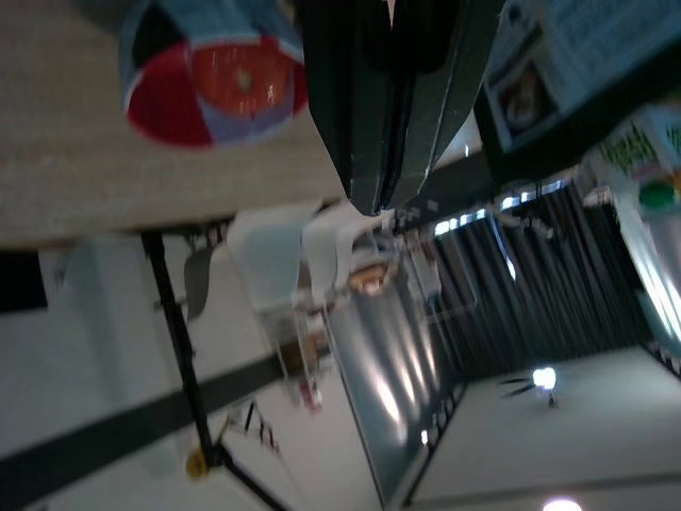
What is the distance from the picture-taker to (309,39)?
6.5cm

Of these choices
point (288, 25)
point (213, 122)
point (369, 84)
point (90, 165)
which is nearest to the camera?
point (369, 84)

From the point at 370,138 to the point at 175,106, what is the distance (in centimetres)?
27.2

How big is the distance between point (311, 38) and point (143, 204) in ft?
1.823

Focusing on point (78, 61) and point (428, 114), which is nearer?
point (428, 114)

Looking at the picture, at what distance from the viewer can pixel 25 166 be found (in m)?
0.388

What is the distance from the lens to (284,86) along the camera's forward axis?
29.6 centimetres

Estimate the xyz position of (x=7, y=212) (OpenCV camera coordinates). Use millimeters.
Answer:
(-367, -57, 459)

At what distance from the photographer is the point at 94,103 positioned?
33.5 cm

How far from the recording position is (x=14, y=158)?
1.218ft

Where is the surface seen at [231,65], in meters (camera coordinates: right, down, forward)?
(-0.071, -0.126, 0.268)

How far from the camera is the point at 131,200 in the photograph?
53.3cm

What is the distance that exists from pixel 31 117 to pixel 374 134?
0.366 m

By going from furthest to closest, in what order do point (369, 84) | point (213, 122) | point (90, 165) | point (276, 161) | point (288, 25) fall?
1. point (276, 161)
2. point (90, 165)
3. point (213, 122)
4. point (288, 25)
5. point (369, 84)

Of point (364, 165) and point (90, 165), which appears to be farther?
point (90, 165)

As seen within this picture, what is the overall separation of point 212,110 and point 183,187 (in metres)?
0.255

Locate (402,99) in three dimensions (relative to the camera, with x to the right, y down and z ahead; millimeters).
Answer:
(10, -27, 69)

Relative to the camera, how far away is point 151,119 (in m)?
0.283

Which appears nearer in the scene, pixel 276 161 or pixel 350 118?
pixel 350 118

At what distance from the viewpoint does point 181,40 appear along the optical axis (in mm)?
214

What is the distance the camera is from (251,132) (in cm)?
33.1

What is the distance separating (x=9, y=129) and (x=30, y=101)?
4.3 centimetres

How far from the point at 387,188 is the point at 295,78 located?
23.7 centimetres
